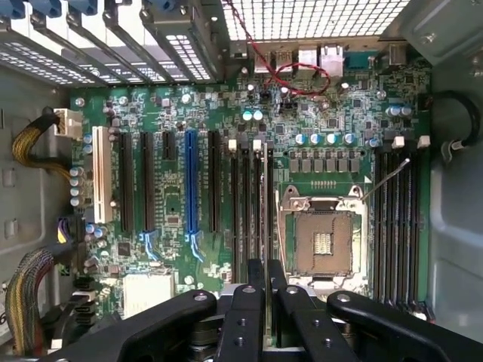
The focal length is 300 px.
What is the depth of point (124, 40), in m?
0.18
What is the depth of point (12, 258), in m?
0.22
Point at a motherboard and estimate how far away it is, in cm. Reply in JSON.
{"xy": [198, 180], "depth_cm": 27.1}
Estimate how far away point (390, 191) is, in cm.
25.5
